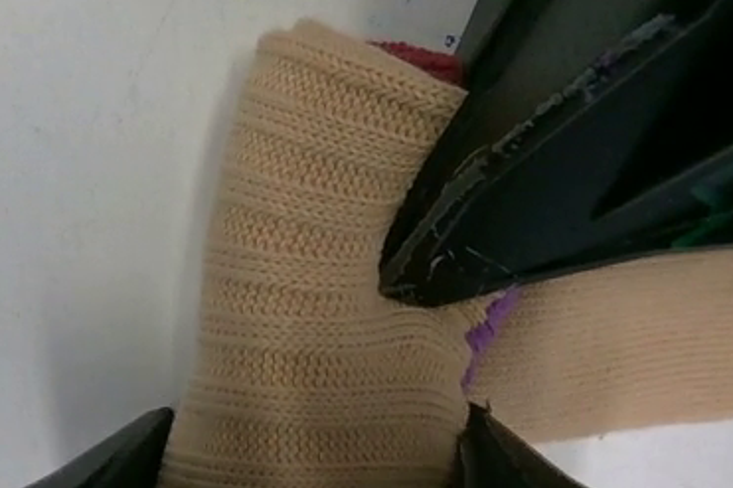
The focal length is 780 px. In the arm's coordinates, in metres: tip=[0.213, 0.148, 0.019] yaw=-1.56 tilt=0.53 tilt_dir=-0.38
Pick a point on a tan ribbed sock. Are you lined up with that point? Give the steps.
Tan ribbed sock: pixel (309, 463)
Spot straight below the gripper: (316, 426)
Gap right in the picture ≈ -0.006 m
Gap up in the picture ≈ 0.009 m, ignoring height (the point only appears below the landing spot because of the viewpoint)
Picture right, in the arm's axes = (cos(yaw), sin(yaw)) = (cos(-1.56), sin(-1.56)) = (0.011, -1.000)
Picture up, in the arm's axes = (-sin(yaw), cos(yaw)) = (1.000, 0.011)
Move = gap right × picture right + gap up × picture up = -0.006 × (0.011, -1.000) + 0.009 × (1.000, 0.011) = (0.009, 0.006) m
Goal = tip + move = (0.213, 0.148) + (0.009, 0.006) = (0.222, 0.154) m
Distance to move = √(0.009² + 0.006²) = 0.011 m
Lined up (within 0.02 m)? 0.011 < 0.02, so yes
